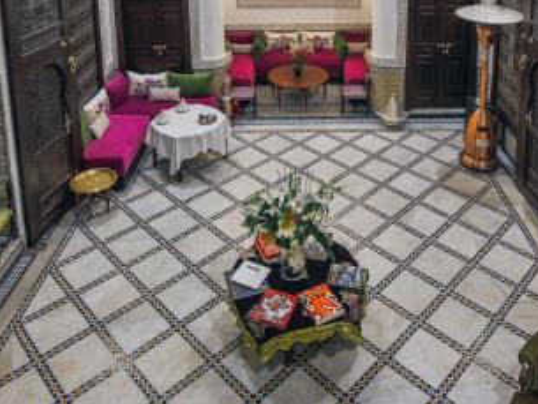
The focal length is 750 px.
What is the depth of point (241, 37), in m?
10.55
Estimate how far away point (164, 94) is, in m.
8.50
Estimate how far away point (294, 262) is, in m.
4.83
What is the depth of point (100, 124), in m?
7.48
